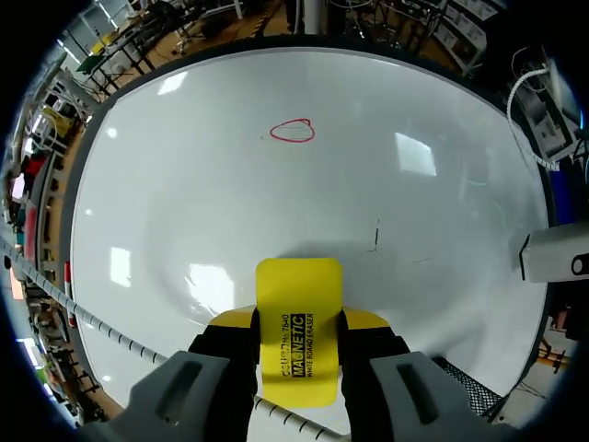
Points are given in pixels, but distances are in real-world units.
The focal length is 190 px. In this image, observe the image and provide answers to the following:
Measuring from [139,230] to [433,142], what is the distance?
306mm

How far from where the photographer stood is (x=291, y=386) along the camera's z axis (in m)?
0.082

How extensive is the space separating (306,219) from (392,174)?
0.267 feet

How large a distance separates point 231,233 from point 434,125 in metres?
0.227

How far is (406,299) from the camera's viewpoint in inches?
5.06

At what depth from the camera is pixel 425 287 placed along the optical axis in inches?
5.07

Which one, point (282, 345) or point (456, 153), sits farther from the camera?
point (456, 153)

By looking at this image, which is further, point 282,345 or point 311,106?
point 311,106

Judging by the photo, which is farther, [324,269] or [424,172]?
[424,172]

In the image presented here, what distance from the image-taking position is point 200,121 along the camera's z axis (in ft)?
0.524

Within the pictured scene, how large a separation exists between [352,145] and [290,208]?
0.075 metres

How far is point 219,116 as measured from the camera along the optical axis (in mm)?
159

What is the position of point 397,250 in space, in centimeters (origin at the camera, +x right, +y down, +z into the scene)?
(7.5, 2.0, 13.5)

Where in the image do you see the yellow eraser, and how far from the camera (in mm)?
(297, 327), 93 mm

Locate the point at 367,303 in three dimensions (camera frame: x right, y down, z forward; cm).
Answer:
(5.1, 5.8, 13.0)

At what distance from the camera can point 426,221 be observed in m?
0.137

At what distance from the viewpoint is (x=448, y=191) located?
0.458 feet

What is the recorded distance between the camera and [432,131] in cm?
14.9
